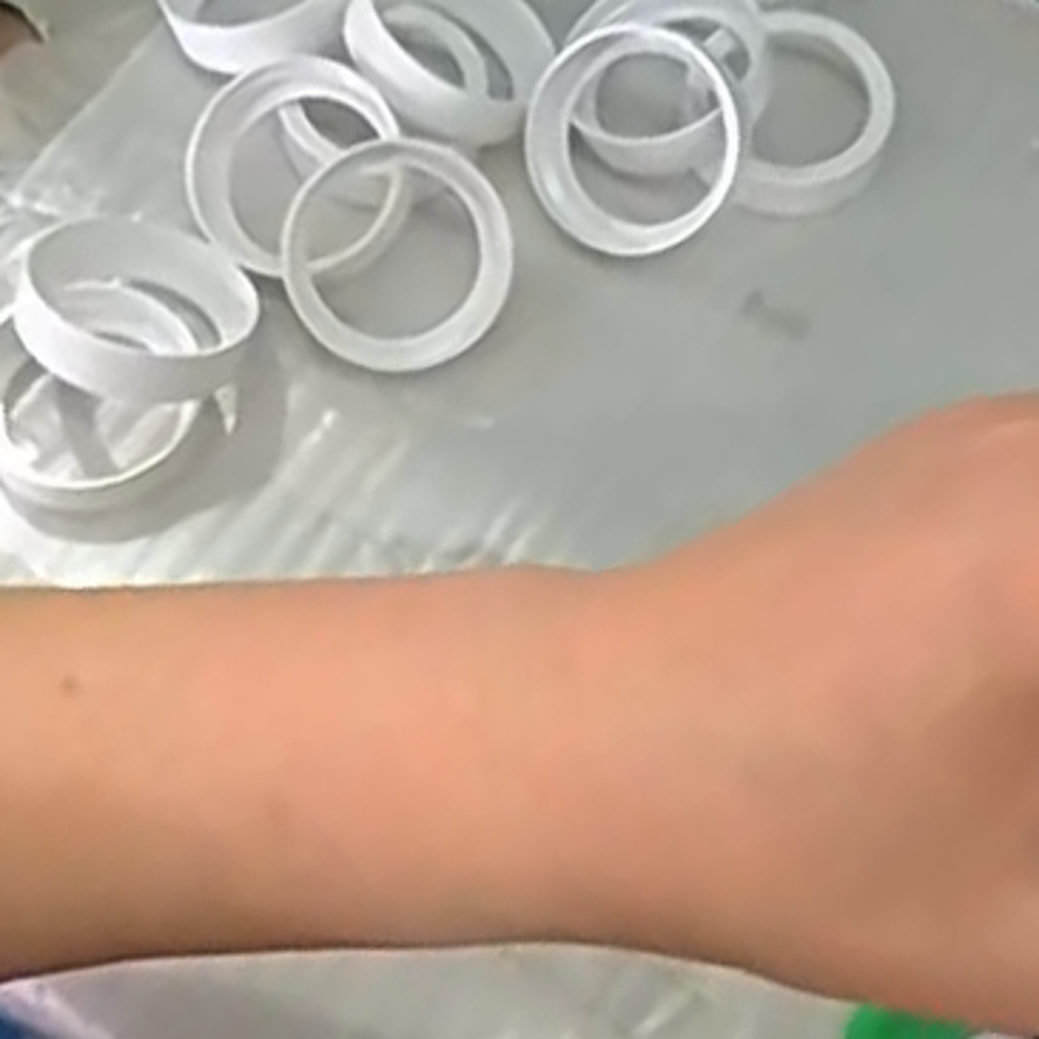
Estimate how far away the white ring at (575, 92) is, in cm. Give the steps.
Endpoints: (632, 23), (632, 259)
Physical size: about 5.8 cm
Apparent size = 259 - 23 = 236 px
Focal length: about 1730 px
Depth = focal length * physical size / apparent size = 1730 * 5.8 / 236 = 42.5 cm
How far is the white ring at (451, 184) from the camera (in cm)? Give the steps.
Endpoints: (401, 136), (399, 374)
Physical size: about 5.6 cm
Apparent size = sqrt((401 - 399)^2 + (374 - 136)^2) = 238 px
Depth = focal length * physical size / apparent size = 1730 * 5.6 / 238 = 40.7 cm
